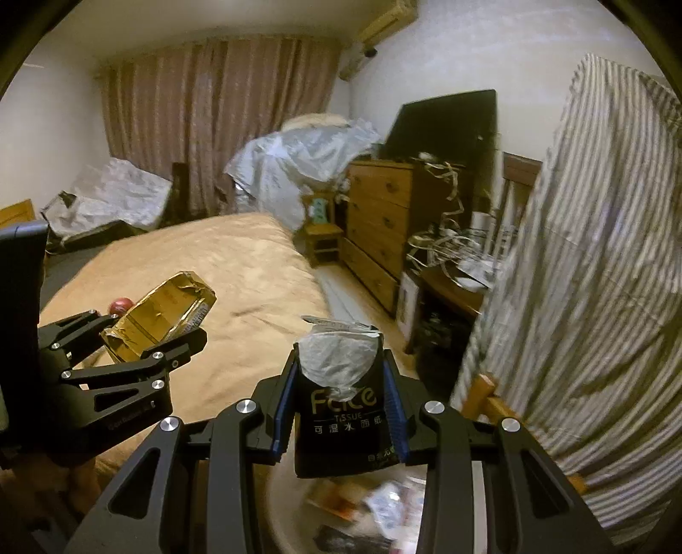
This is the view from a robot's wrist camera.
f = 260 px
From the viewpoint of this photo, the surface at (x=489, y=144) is 101.4cm away.
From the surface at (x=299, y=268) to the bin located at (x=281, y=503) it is 61.8cm.
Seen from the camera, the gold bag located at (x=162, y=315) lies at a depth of 15.8cm.
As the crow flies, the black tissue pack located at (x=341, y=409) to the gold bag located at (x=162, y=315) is 14.7cm.
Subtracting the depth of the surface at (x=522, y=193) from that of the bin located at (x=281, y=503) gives -65.5cm.
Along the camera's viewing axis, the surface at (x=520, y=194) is 90.1cm out.
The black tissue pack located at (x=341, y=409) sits 9.6cm from the camera.
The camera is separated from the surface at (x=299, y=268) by 75.6cm.
